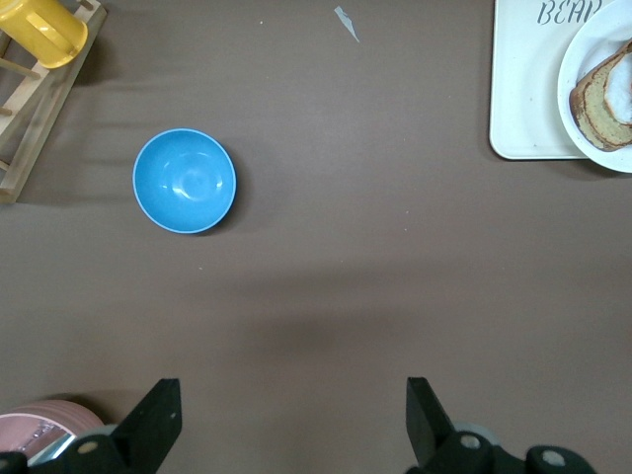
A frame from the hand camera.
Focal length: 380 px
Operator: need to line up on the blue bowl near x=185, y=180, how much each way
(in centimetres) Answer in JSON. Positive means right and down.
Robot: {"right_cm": -17.8, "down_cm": -11.5}
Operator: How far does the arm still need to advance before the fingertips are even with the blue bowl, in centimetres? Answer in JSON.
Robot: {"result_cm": 38.2}
